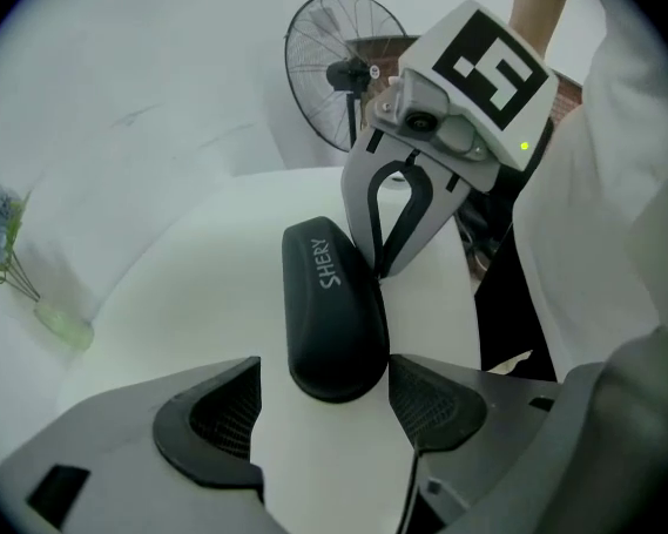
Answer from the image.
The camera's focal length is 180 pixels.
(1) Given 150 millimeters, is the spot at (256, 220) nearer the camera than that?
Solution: No.
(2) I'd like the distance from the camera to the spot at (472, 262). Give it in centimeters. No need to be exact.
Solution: 101
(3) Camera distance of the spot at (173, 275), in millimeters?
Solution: 224
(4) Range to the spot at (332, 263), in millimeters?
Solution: 114
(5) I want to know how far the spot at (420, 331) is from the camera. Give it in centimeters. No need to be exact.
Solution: 14
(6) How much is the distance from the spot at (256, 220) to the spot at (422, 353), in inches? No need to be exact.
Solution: 12
